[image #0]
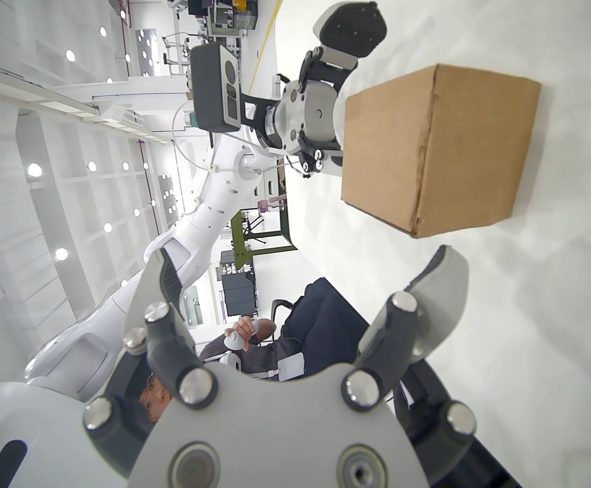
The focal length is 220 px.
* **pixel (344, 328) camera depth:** 63.9 cm.
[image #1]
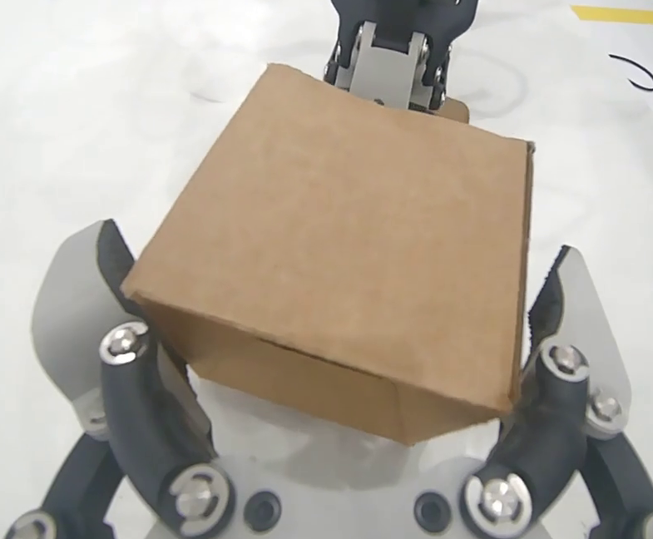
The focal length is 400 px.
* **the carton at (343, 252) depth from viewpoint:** 8.7 cm.
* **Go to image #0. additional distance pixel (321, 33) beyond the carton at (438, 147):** 6.2 cm.
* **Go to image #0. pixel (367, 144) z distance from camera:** 13.8 cm.
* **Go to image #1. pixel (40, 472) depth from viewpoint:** 13.4 cm.
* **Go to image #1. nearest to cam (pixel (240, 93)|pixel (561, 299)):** Pixel (561, 299).
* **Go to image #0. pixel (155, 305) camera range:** 8.1 cm.
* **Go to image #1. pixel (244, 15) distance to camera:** 25.5 cm.
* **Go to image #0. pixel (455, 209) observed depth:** 11.3 cm.
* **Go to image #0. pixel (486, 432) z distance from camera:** 15.8 cm.
